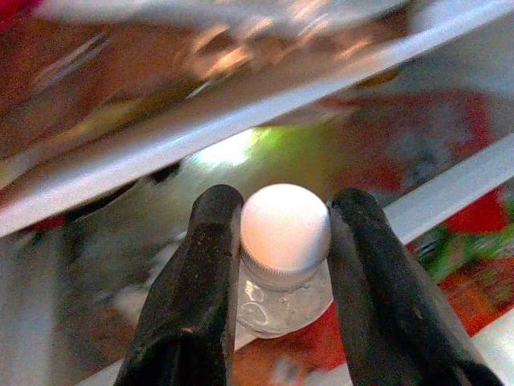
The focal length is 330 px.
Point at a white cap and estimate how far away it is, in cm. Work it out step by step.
Pixel: (284, 217)
Opposite edges: (285, 184), (285, 287)
Span in the image = 287 - 184 = 103 px
Physical span ≈ 3.0 cm
Depth = focal length · physical span / span in the image = 330 · 3.0 / 103 = 9.6 cm
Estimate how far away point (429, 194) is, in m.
0.192
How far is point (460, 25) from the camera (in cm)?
9.8
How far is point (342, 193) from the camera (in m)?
0.095
